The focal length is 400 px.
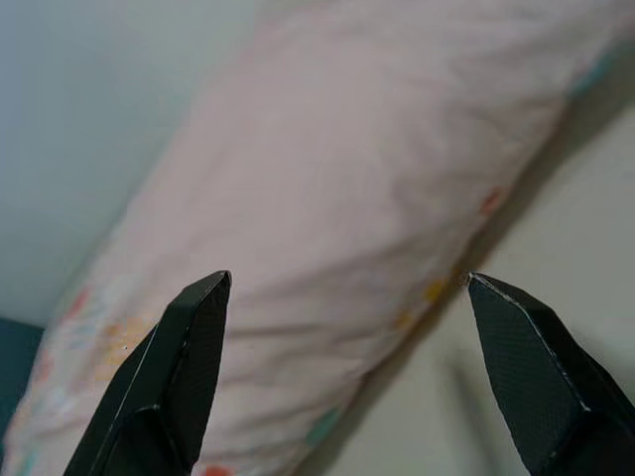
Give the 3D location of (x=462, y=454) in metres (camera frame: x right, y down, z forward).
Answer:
(0.079, 0.119, 0.218)

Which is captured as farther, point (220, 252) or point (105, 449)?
point (220, 252)

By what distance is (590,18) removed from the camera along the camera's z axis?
0.198 metres

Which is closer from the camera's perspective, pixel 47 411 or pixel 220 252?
pixel 220 252

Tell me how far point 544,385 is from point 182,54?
91.0 centimetres

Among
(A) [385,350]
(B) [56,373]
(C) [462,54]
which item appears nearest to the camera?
(C) [462,54]

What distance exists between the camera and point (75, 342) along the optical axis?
311 mm

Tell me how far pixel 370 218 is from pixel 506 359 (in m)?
0.127

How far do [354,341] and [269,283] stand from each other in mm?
60

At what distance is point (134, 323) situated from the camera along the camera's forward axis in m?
0.260

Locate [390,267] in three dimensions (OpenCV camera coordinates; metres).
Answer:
(0.040, 0.018, 0.219)

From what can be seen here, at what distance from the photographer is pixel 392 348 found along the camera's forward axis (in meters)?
0.259

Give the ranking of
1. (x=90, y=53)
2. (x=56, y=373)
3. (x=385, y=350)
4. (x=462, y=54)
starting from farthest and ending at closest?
(x=90, y=53) > (x=56, y=373) > (x=385, y=350) > (x=462, y=54)

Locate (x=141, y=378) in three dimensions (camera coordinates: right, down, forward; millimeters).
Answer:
(-31, 25, 71)

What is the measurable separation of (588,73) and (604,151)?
5.0 centimetres

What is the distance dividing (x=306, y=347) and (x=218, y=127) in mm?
172

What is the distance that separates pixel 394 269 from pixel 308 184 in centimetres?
6.6

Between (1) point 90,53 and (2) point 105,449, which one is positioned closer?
(2) point 105,449

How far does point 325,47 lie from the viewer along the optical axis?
0.264 metres

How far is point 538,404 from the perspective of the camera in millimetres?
78

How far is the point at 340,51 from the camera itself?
0.251 m

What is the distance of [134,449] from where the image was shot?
6.5cm

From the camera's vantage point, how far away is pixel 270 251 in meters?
0.225
